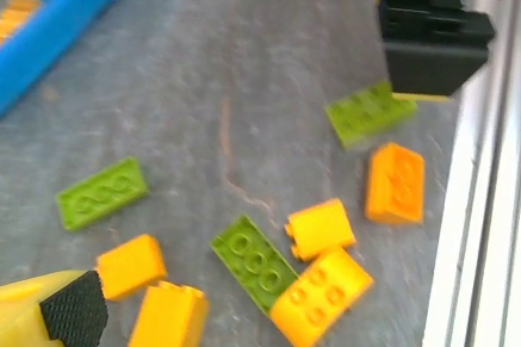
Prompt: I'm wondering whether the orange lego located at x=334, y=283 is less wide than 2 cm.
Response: No

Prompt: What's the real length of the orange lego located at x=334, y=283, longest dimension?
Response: 6.0 cm

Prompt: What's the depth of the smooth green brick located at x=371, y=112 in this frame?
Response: 35.9 cm

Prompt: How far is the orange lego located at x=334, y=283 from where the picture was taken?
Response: 28.3 cm

